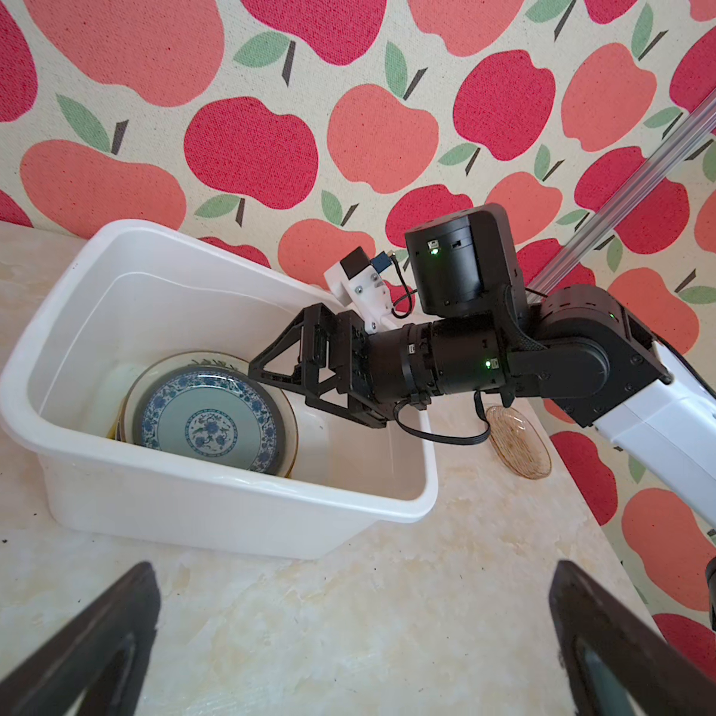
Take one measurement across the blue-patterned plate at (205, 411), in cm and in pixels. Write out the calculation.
True span: about 15.0 cm
Edges: (142, 397), (284, 429)
Span in the image = sqrt((284 - 142)^2 + (429 - 397)^2) = 146 px
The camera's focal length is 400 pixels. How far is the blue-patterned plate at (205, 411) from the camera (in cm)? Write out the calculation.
Depth = focal length * true span / span in the image = 400 * 15.0 / 146 = 41.1 cm
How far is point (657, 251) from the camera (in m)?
0.777
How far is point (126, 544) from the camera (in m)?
0.373
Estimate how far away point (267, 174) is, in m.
0.591
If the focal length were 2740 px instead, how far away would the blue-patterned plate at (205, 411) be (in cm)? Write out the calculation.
Depth = focal length * true span / span in the image = 2740 * 15.0 / 146 = 281.5 cm
